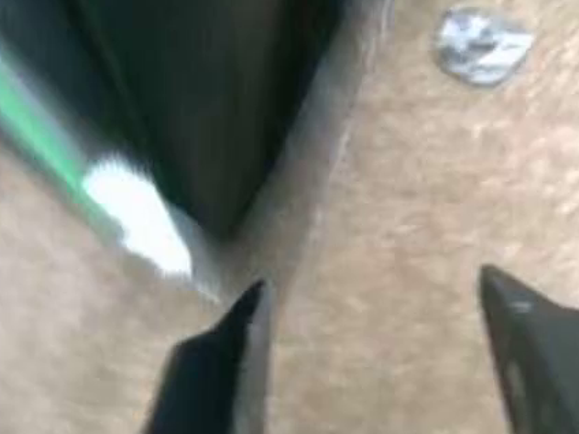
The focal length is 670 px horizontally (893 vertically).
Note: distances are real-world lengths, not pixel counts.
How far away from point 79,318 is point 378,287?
19.5cm

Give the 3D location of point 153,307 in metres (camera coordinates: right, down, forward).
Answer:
(-0.088, 0.045, 0.434)

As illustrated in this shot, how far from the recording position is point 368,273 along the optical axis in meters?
0.41

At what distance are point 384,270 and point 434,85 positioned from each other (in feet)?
0.39

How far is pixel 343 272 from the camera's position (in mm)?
410

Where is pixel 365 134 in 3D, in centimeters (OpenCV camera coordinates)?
(5.1, -4.1, 45.1)

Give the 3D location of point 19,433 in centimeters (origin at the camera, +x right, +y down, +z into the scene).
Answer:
(-16.4, 10.0, 40.9)

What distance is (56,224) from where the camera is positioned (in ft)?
1.56

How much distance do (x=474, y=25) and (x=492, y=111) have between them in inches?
2.47

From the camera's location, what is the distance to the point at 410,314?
390 millimetres

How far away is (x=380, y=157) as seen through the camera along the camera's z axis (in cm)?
44.2

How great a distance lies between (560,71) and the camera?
17.62 inches

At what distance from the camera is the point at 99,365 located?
1.382ft

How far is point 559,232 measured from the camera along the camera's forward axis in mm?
394

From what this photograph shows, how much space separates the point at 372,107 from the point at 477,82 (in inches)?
2.92

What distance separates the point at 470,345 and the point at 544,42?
187 mm

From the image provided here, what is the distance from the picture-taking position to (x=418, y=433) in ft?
1.18
